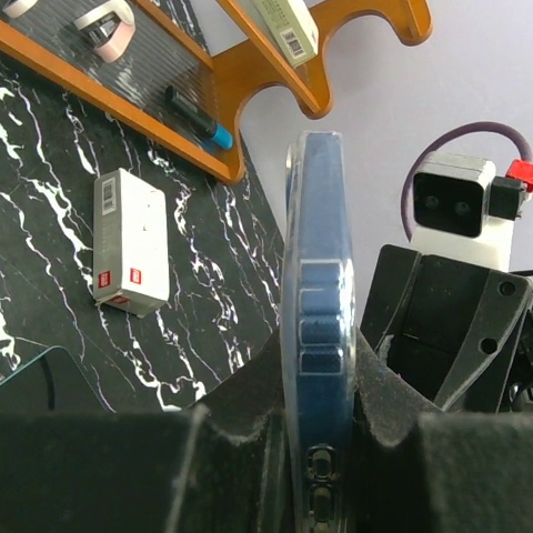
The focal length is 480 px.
Quick check: the small white box located at (x=131, y=258) wider than 110 millimetres? Answer: No.
Next: overall length of the small white box located at (x=131, y=258). A rough figure will do. Answer: Around 120 millimetres.
Find the distance between the phone located at (x=47, y=388) and the camera. A rough figure will do. Answer: Around 321 millimetres.
